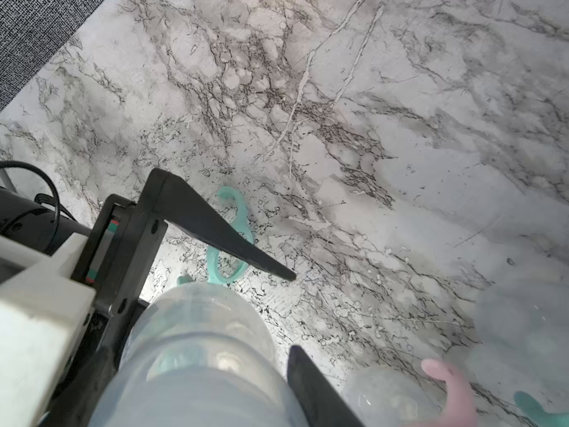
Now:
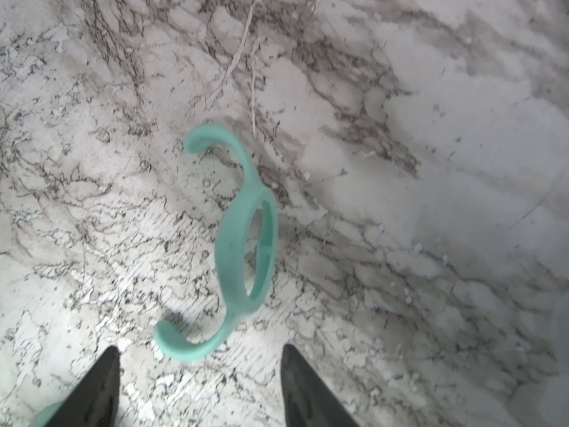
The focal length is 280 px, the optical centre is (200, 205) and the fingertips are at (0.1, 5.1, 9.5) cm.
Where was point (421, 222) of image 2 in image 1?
[392, 236]
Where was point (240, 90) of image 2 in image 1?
[284, 151]
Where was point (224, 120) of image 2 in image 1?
[273, 168]
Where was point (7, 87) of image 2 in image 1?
[160, 145]
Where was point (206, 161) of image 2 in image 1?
[261, 190]
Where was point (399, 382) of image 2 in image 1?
[368, 329]
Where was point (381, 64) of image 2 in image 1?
[373, 139]
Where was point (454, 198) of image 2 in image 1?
[416, 224]
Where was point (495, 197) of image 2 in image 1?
[446, 225]
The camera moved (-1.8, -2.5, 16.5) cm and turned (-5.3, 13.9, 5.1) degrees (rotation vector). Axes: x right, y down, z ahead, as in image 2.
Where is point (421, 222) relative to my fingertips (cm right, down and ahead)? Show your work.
Same point in image 1: (392, 236)
Lens distortion: small
Without the rotation = (392, 236) rotated by (5.3, -13.9, -5.1) degrees = (305, 195)
Parallax in x = 305 - 421 = -116 px
Pixels from centre = 305 - 200 = 105 px
Depth = (focal length * move right - pixels from centre * move ahead) / parallax = (280 * (-1.8) - 105 * 16.5) / (-116) = (-504 - 1732.5) / (-116) = -2236.5 / (-116) = 19.3 cm
Right of the camera = (x - centre x) * depth / focal length = (421 - 200) * 19.3 / 280 = 15.2 cm
Down from the camera = (y - centre y) * depth / focal length = (222 - 205) * 19.3 / 280 = 1.2 cm
From the fingertips = (right, down, depth) - fingertips = (15.2, 1.2, 19.3) - (0.1, 5.1, 9.5) = (15.1, -3.9, 9.8) cm
Between the fingers? no
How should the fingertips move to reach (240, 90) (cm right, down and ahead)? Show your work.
Same point in image 1: (284, 151)
Lens distortion: small
Without the rotation = (284, 151) rotated by (5.3, -13.9, -5.1) degrees = (209, 122)
Parallax in y = 122 - 90 = 32 px
Pixels from centre = 122 - 205 = -83 px
Depth = (focal length * move down - pixels from centre * move ahead) / parallax = (280 * (-2.5) - (-83) * 16.5) / 32 = (-700 - (-1369.5)) / 32 = 669.5 / 32 = 20.9 cm
Right of the camera: about 3.0 cm
Down from the camera: about -8.0 cm
From the fingertips = (right, down, depth) - fingertips = (3.0, -8.0, 20.9) - (0.1, 5.1, 9.5) = (2.9, -13.1, 11.4) cm
Between the fingers? no
